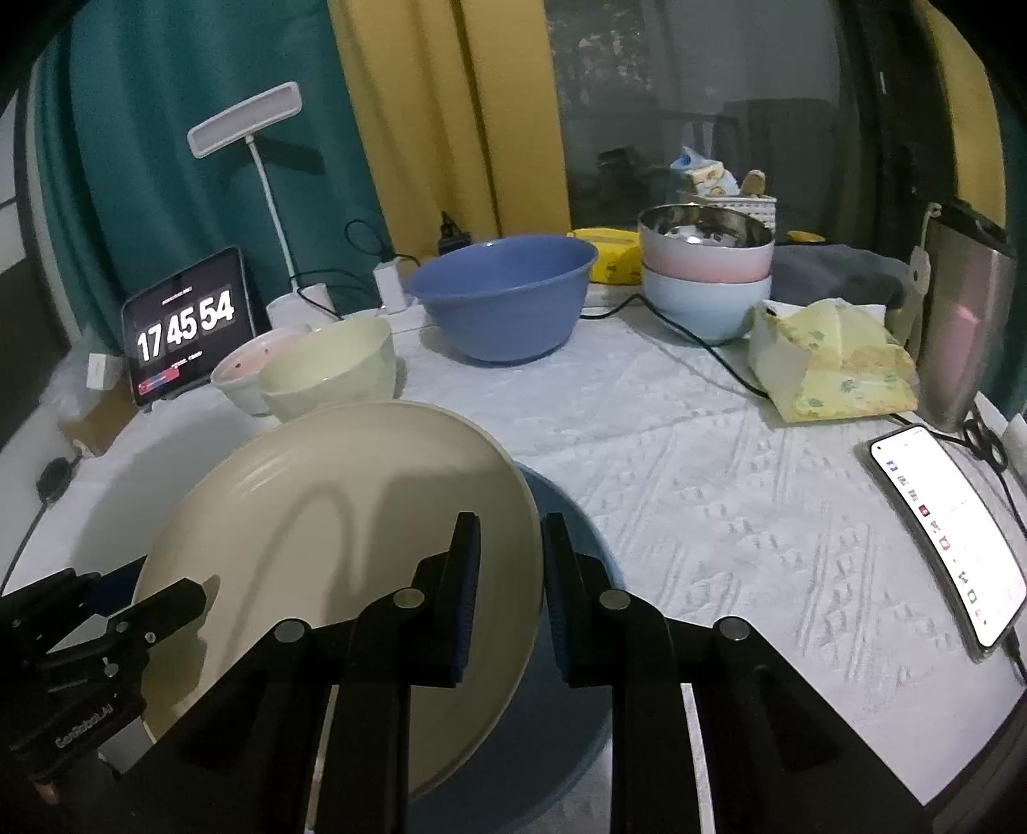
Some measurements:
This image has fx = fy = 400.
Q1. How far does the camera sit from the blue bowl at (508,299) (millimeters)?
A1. Somewhere near 262 millimeters.

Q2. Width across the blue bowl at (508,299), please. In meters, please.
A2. Approximately 0.120 meters.

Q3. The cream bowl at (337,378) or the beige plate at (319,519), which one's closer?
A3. The beige plate sits closer.

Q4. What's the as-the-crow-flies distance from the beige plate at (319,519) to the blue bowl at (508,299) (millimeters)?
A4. ~183 millimeters

